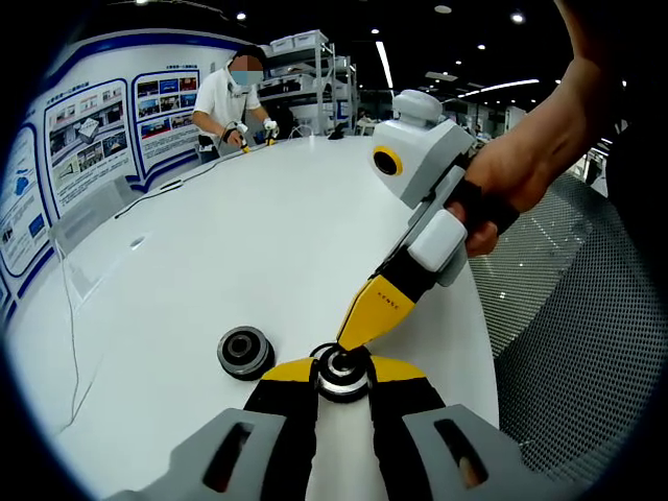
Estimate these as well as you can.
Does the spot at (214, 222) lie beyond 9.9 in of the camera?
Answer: Yes.
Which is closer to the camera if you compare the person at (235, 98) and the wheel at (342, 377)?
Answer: wheel
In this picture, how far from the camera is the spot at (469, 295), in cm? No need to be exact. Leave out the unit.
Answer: 20
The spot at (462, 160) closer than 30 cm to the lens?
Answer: Yes.
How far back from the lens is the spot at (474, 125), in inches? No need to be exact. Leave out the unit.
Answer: 183
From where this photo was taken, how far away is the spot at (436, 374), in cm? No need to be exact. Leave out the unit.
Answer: 14
